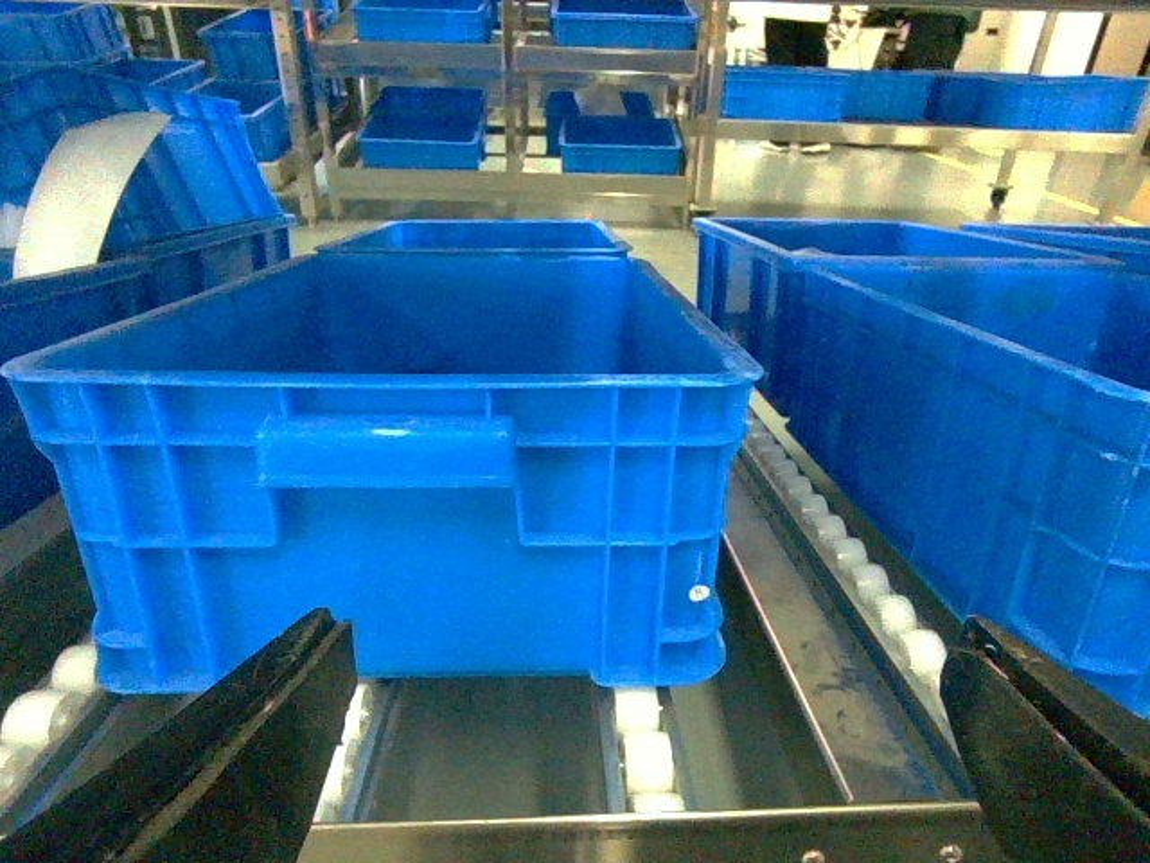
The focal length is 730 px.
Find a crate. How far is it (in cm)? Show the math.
Position in the image: (387, 486)
Edge pixels: (59, 475), (728, 466)
Apparent size = sqrt((728 - 59)^2 + (475 - 466)^2) = 669 px
Real size: about 29.5 cm
Distance = focal length * real size / apparent size = 730 * 29.5 / 669 = 32.2 cm
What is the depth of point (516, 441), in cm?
30.7
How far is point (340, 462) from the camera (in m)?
0.29
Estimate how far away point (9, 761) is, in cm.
33.6
